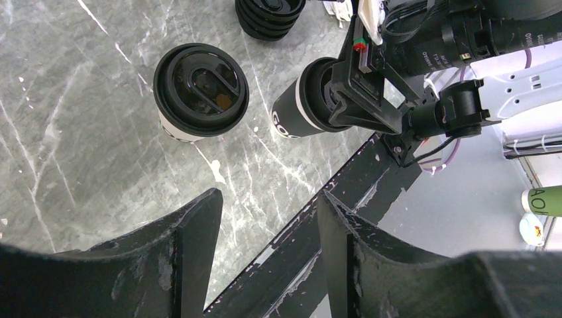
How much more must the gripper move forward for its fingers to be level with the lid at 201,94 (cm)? ~12.5 centimeters
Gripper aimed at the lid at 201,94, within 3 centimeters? no
